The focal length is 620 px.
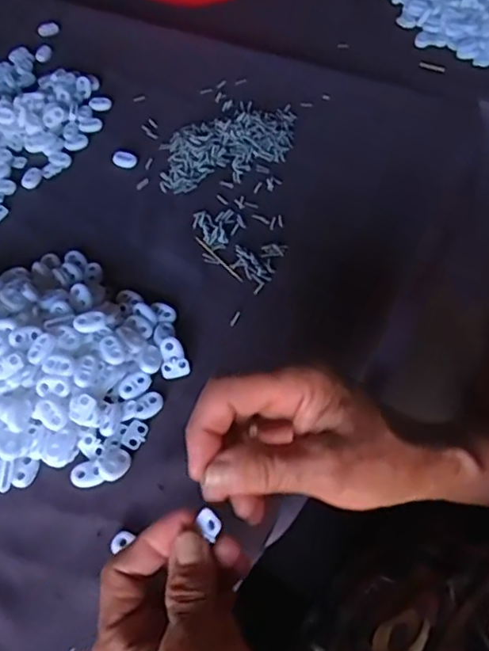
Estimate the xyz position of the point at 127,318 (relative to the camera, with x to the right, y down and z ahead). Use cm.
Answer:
(-8.4, -0.5, 44.5)

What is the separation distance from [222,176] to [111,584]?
0.357 meters

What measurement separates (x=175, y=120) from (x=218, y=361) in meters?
0.269

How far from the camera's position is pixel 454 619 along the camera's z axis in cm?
29.7

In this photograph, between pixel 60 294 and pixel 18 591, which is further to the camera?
pixel 60 294

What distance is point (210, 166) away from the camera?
540mm

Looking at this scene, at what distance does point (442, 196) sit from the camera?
596mm

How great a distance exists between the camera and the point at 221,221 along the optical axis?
0.505 meters

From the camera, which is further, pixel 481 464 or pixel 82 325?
pixel 82 325

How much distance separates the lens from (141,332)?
0.438m

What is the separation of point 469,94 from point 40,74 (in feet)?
1.431

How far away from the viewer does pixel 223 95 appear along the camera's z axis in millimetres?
600

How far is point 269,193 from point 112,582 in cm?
33.8

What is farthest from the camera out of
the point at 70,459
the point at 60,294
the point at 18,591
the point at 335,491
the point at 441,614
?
the point at 60,294

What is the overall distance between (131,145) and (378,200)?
0.235 m

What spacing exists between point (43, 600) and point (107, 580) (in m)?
0.097

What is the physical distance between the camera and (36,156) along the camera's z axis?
56.7 cm

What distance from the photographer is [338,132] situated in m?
0.569

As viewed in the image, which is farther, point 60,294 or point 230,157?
point 230,157

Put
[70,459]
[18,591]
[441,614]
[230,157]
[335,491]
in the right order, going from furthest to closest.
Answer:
[230,157] > [70,459] > [18,591] > [441,614] > [335,491]

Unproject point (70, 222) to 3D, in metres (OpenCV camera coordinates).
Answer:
(-0.145, -0.086, 0.514)

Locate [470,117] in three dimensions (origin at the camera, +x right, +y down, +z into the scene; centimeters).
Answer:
(21.3, -19.7, 58.2)

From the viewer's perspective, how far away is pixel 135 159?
0.554 metres
